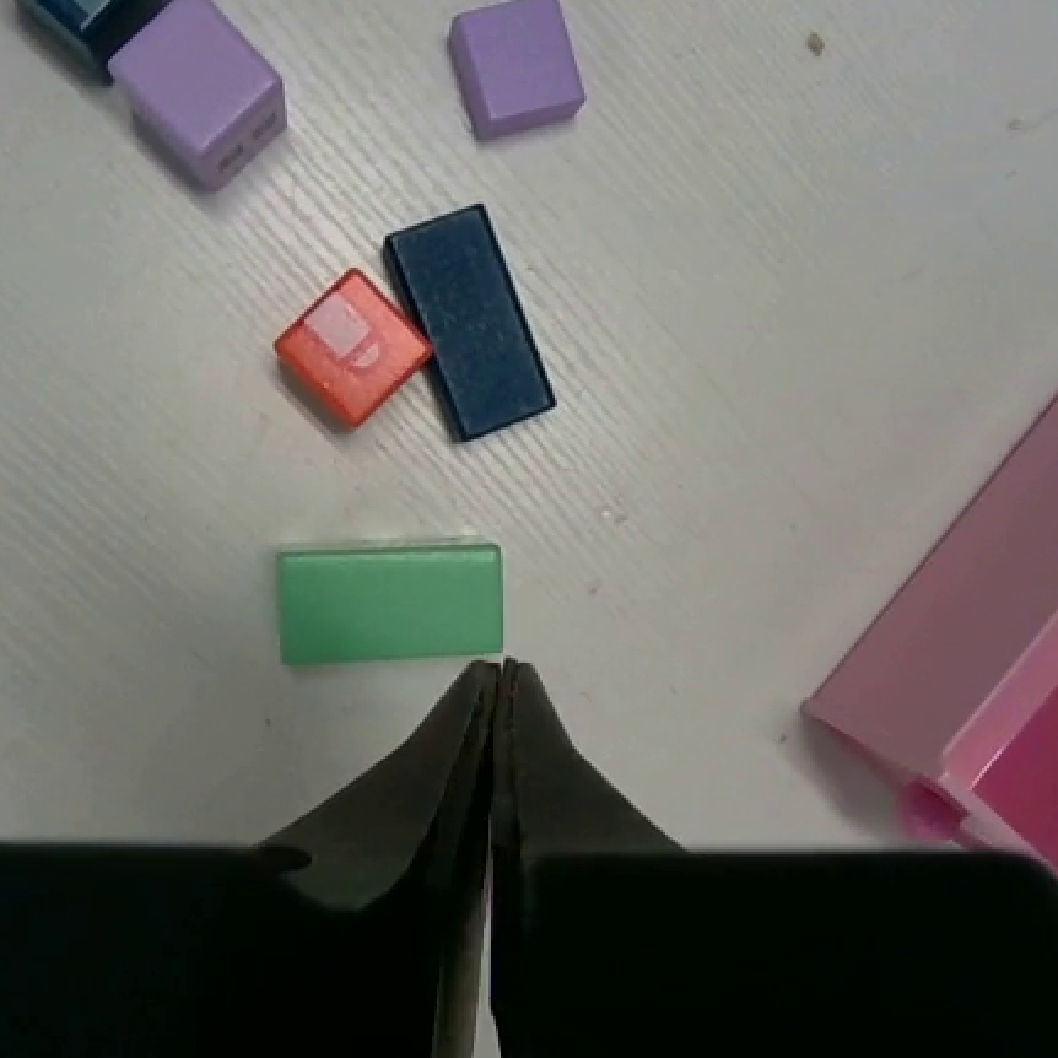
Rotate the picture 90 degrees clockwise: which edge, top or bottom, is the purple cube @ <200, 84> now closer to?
top
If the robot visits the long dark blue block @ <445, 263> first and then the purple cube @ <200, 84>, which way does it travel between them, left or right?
left
